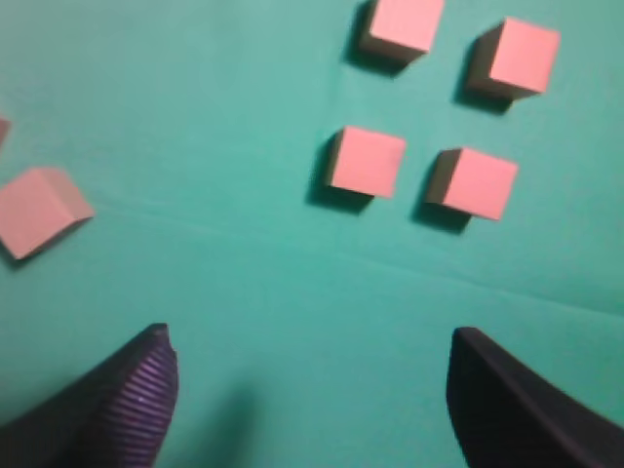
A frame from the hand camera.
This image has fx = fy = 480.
Judging by eye, the surface at <349, 395> is 27.3 centimeters from the camera.
Judging by eye, the surface at <382, 323> is 27.1 centimeters from the camera.
Judging by eye, the surface at <140, 168> is 25.1 centimeters from the camera.
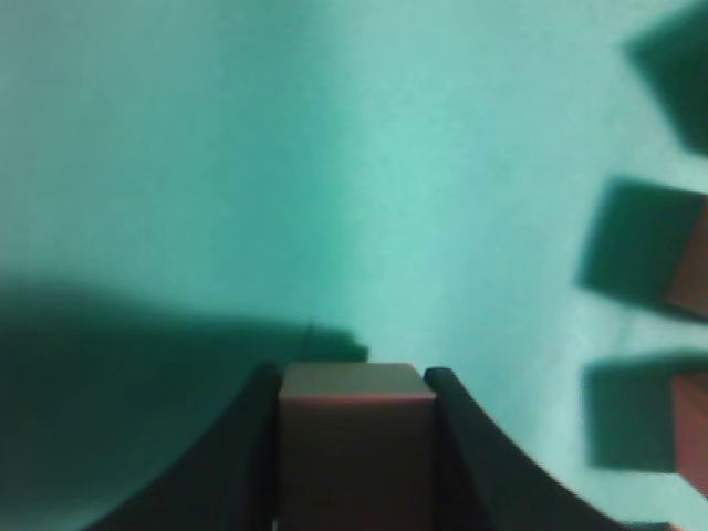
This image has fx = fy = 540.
Judging by eye, the surface at <534, 365> is 15.3 centimeters from the camera.
Judging by eye, the surface at <532, 299> is 15.2 centimeters from the camera.
Judging by eye, the surface at <672, 231> is 15.0 centimeters from the camera.
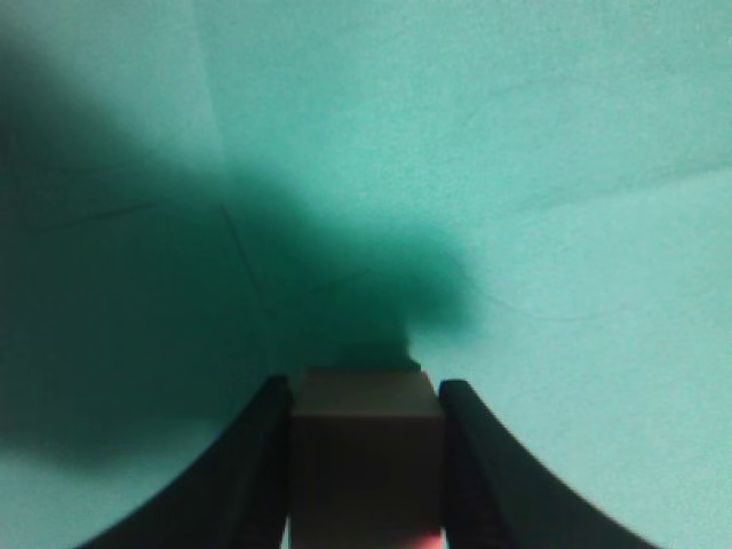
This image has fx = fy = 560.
Judging by eye, the surface at <470, 252> is 13.9 centimeters from the camera.
Judging by eye, the surface at <390, 224> is 13.7 centimeters from the camera.
Judging by eye, the surface at <327, 285> is 13.7 centimeters from the camera.
